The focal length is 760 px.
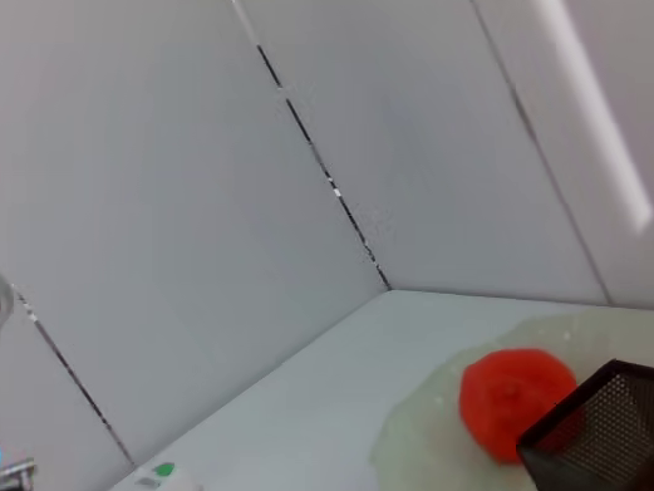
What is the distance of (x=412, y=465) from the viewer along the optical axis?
1.810 feet

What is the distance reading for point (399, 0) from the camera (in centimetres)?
69.9

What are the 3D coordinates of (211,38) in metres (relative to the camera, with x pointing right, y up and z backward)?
(-0.144, 0.258, -0.959)

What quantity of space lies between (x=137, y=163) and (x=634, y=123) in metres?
0.583

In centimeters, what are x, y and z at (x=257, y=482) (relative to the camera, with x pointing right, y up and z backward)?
(-6.6, -22.7, -72.2)

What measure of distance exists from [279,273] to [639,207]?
51.2 cm

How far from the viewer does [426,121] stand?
2.523 ft

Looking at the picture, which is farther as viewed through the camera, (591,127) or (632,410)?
(591,127)

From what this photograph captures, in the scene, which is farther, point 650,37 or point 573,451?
point 650,37

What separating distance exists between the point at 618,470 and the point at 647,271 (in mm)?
293

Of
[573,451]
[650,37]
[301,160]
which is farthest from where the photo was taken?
[301,160]

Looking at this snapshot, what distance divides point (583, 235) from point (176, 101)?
52.1cm

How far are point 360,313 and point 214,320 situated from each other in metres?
0.198

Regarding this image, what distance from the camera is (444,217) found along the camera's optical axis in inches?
33.04

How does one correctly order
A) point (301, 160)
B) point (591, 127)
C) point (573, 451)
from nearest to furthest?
point (573, 451) → point (591, 127) → point (301, 160)

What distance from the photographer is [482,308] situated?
83.1 centimetres

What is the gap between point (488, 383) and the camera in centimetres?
53.6

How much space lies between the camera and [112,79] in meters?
0.913

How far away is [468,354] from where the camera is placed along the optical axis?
604 mm

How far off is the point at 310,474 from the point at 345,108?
41.9 centimetres

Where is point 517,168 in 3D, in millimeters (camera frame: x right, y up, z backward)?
(173, 69, -692)

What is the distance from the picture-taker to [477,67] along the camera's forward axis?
0.662 meters

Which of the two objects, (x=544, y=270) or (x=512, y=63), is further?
(x=544, y=270)
